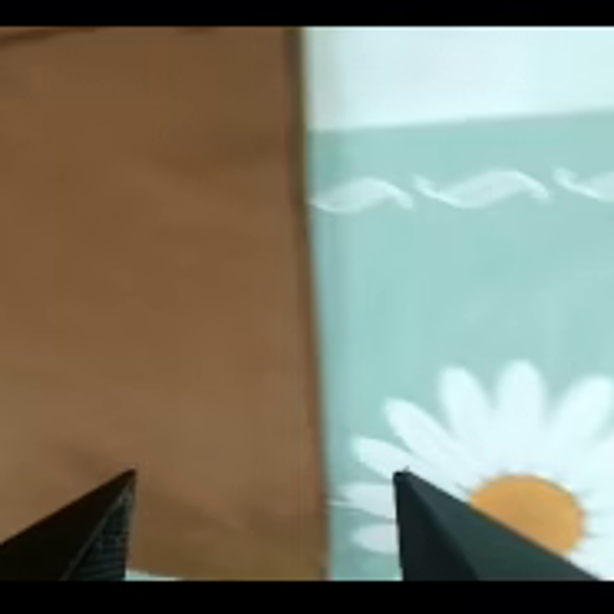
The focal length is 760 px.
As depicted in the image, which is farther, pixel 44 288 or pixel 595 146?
pixel 44 288

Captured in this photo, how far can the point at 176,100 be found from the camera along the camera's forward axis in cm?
22.6

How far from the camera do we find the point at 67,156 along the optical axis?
0.24 metres

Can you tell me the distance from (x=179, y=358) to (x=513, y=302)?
117 millimetres

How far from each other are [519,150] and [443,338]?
61 millimetres

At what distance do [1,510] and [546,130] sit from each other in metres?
0.28

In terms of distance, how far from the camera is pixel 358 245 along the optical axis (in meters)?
0.23

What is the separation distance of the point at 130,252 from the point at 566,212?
13.7 cm

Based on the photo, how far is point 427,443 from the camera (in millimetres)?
255

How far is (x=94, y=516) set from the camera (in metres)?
0.16

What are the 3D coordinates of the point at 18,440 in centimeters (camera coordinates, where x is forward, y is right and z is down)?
(31.8, -12.5, 5.8)

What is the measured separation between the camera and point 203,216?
0.24 metres

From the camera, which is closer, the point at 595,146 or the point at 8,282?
the point at 595,146

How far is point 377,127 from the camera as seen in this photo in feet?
0.70

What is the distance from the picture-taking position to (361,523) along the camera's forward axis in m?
0.28

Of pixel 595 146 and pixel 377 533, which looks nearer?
pixel 595 146

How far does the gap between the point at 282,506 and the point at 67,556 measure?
0.16m

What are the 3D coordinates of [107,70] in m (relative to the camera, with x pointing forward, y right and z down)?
(0.228, -0.060, -0.071)

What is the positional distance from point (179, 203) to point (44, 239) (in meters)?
0.06

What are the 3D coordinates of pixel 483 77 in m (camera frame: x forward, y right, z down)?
(0.200, 0.045, -0.059)

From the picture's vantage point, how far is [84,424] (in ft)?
0.99
